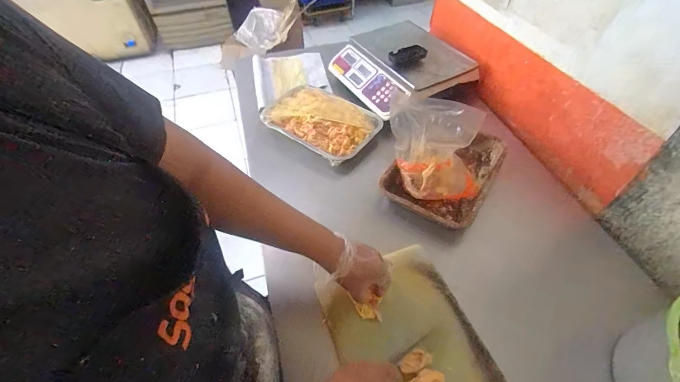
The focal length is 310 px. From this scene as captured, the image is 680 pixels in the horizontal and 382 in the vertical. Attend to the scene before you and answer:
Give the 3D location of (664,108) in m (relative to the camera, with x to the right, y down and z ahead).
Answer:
(0.575, -0.146, 0.547)

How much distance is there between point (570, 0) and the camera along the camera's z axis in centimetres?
67.7

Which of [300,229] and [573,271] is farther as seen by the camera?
[573,271]

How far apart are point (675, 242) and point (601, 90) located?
32.5 centimetres

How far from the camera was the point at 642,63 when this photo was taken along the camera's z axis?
57.3 centimetres

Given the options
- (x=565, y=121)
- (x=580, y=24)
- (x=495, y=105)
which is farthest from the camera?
(x=495, y=105)

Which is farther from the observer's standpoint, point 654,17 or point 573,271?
point 573,271

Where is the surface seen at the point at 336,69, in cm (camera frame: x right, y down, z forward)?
(-0.9, -37.5, 97.6)

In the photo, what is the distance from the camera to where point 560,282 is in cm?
71.2

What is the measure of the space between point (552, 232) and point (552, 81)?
361mm

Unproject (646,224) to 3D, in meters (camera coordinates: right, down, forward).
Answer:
(0.607, 0.066, 0.608)

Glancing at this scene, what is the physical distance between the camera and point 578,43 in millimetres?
674

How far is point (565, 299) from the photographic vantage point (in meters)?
0.695

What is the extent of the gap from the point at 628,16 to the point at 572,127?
228mm

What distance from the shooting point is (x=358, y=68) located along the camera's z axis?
946mm

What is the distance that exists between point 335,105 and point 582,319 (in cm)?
76.7

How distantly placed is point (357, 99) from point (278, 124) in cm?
24.1

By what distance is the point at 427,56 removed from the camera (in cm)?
86.7

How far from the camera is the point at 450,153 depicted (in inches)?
26.00

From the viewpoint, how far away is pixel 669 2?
514mm

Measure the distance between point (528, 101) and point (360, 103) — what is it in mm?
448

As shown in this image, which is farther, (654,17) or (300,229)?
(654,17)

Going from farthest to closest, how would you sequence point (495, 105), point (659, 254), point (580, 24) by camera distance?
point (495, 105) → point (580, 24) → point (659, 254)
